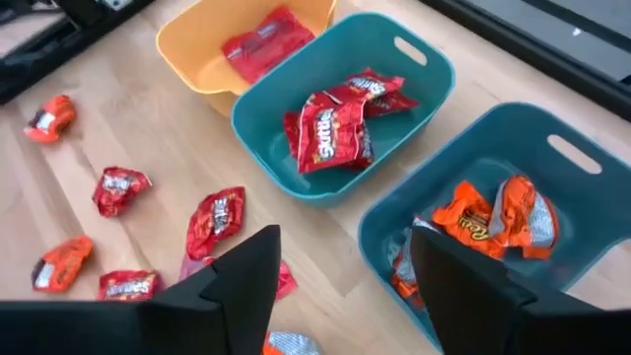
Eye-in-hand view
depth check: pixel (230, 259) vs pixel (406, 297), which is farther pixel (406, 297)
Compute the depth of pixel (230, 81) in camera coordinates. approximately 43.7 centimetres
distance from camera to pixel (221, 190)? approximately 37.5 centimetres
